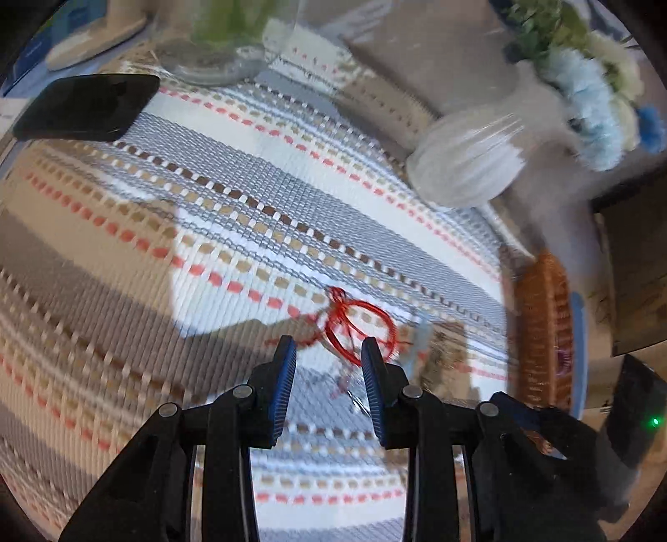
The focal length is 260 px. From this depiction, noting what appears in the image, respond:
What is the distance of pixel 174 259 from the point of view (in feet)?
0.416

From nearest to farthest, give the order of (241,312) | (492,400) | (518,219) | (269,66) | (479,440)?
(479,440) < (241,312) < (492,400) < (269,66) < (518,219)

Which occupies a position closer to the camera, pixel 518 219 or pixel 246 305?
pixel 246 305

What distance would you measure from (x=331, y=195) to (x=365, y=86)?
0.502ft

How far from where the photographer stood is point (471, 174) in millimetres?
180

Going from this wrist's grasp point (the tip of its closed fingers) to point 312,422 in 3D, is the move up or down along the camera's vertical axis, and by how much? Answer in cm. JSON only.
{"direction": "down", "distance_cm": 5.5}

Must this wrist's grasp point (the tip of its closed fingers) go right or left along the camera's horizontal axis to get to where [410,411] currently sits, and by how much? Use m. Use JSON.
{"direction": "right", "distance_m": 0.026}

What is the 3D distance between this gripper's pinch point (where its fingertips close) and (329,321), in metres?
0.033

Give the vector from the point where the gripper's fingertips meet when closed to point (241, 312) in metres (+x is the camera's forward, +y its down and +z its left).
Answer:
(0.008, -0.015, 0.051)

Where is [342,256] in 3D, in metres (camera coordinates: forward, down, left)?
(0.180, -0.015, -0.008)

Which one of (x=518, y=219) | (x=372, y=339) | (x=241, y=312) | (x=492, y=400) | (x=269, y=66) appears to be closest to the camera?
(x=372, y=339)

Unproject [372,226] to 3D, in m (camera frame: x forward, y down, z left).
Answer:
(0.200, -0.041, -0.032)

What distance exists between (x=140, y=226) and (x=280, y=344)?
10.9cm

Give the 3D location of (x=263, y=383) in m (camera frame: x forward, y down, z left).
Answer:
(0.085, 0.038, 0.025)

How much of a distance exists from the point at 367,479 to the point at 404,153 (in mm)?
310

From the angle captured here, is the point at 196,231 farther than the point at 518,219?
No

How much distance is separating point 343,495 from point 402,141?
0.339 meters

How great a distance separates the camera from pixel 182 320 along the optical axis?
12.1cm

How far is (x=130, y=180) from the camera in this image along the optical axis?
4.70 inches

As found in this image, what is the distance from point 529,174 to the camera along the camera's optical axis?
0.279 m

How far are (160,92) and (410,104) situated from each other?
10.14 inches

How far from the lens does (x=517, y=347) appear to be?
283 millimetres

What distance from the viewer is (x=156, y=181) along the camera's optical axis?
0.421 ft

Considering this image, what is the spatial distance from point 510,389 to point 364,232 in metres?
0.287

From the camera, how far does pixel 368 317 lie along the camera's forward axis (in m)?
0.178

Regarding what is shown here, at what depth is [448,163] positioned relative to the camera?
18.6 centimetres
